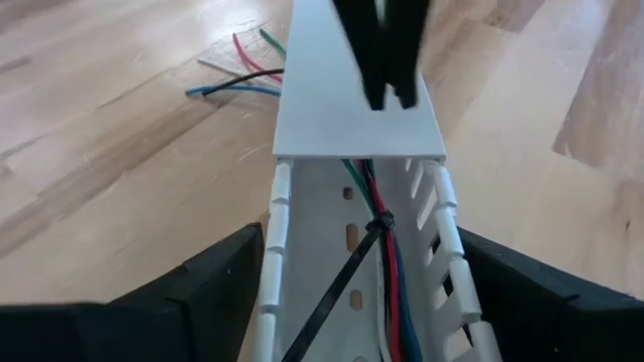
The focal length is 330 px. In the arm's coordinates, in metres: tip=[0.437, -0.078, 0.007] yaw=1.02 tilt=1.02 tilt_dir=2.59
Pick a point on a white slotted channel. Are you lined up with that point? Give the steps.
White slotted channel: pixel (320, 252)
Where the gripper would land if lowered straight down: (352, 259)
Error right in the picture ~ -0.012 m
Error up in the picture ~ 0.003 m
Picture right, in the arm's axes = (cos(yaw), sin(yaw)) = (cos(1.02), sin(1.02)) = (0.523, 0.852)
Picture up, in the arm's axes = (-sin(yaw), cos(yaw)) = (-0.852, 0.523)
Move = error right * picture right + error up * picture up = -0.012 * (0.523, 0.852) + 0.003 * (-0.852, 0.523) = (-0.009, -0.009) m
Goal = tip + move = (0.437, -0.078) + (-0.009, -0.009) = (0.428, -0.087) m
Distance to move = sqrt((-0.009)**2 + (-0.009)**2) = 0.013 m
Lined up (within 0.02 m)? 0.013 < 0.02, so yes
